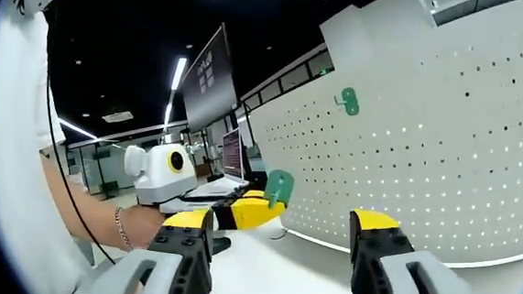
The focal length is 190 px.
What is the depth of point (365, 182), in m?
0.29
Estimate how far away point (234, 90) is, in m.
0.68
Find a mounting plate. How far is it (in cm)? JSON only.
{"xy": [347, 102], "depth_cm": 29.9}
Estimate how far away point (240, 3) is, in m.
2.25
